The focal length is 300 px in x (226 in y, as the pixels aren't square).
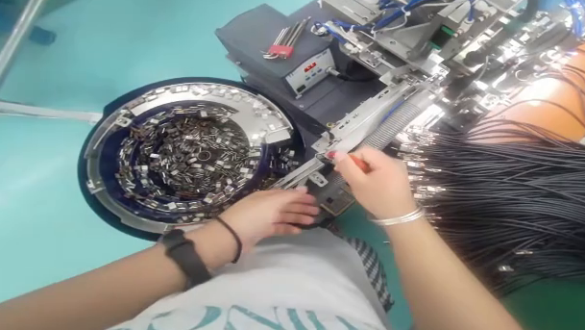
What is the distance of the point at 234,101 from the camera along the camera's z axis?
44.8 cm

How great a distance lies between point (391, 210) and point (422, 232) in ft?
0.137

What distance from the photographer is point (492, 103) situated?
0.371 m

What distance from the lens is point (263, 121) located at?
44.5 centimetres

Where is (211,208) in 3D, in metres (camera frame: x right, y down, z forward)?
(-0.100, 0.070, 0.443)

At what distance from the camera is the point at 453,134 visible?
44.4 cm

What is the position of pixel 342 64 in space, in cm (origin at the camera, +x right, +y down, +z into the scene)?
(9.9, -26.7, 57.1)

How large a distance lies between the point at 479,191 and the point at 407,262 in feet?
0.599

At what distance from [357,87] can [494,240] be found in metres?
0.428

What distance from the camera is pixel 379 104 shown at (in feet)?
1.478

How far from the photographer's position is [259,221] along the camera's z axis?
0.329m

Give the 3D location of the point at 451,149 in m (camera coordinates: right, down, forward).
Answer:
(0.246, -0.029, 0.438)

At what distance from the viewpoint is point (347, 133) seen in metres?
0.452

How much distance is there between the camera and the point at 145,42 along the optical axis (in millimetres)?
1638

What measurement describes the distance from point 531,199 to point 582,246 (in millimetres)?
100

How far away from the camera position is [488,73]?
16.79 inches
